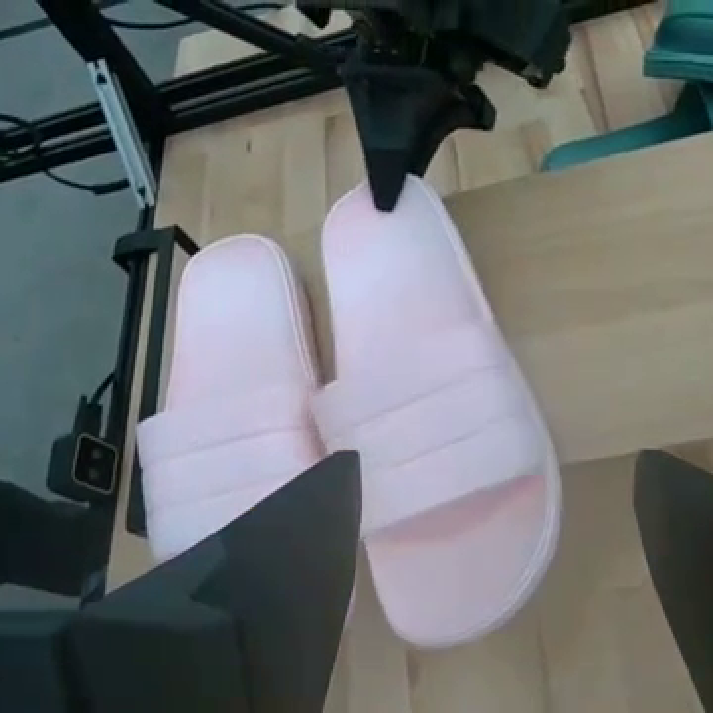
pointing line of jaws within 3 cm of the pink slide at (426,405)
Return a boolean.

false

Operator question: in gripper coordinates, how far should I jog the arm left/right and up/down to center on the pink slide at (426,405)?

0.019 m left and 0.068 m down

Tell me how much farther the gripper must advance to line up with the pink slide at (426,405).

0.176 m

